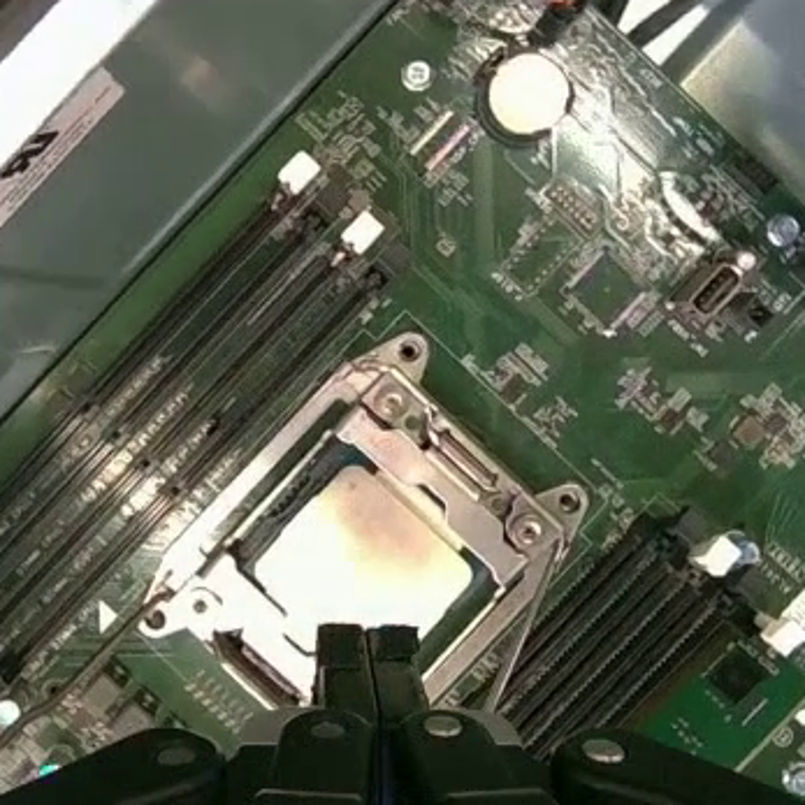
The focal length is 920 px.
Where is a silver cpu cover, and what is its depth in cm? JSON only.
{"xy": [372, 516], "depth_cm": 22.5}
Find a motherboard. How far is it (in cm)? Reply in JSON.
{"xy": [506, 370], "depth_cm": 23.3}
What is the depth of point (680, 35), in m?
0.247
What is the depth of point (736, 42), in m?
0.247
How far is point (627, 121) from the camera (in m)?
0.233
